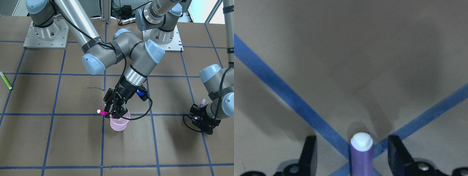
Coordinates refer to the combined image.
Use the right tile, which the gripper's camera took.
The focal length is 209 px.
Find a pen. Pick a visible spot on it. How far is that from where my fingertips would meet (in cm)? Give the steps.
Where the fingertips would meet: pixel (352, 147), depth ≈ 16.0 cm
Pen: pixel (361, 156), depth ≈ 14.0 cm
Forward = object depth − fingertip depth = 14.0 − 16.0 = -2.0 cm
Right of the fingertips ≈ 0.5 cm
Down from the fingertips ≈ -0.1 cm
Total distance = √(forward² + right² + down²) = √((-2.0)² + 0.5² + (-0.1)²) = 2.1 cm
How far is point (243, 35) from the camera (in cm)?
12.1
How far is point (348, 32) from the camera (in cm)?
12.4
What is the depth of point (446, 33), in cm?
12.7
